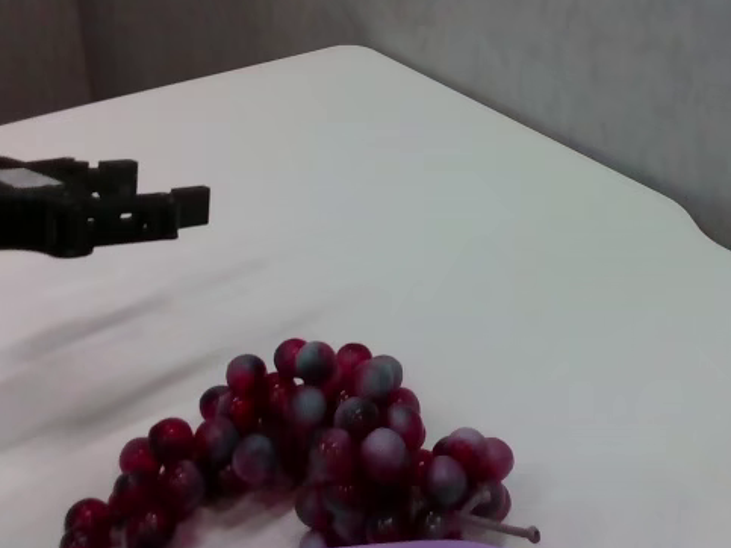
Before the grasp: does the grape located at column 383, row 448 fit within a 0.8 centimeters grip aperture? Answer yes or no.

no

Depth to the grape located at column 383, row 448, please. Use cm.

36.8

